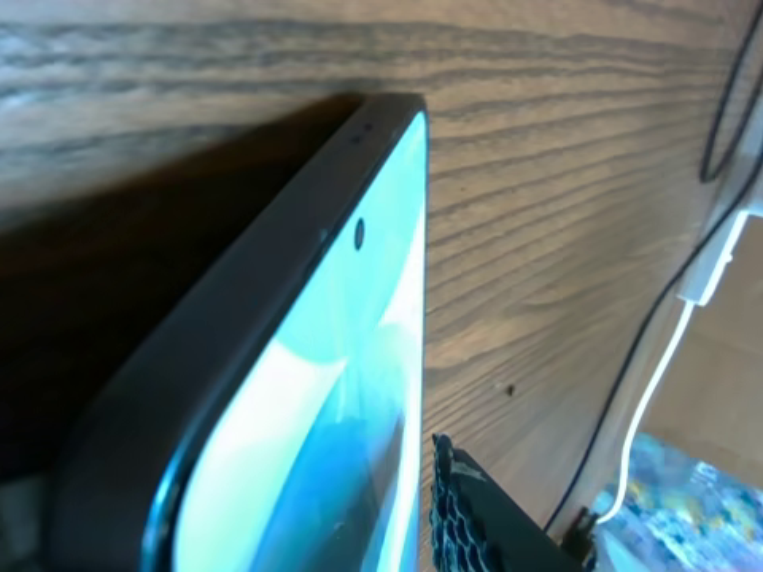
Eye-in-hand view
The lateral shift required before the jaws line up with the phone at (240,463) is 1.0 centimeters to the left.
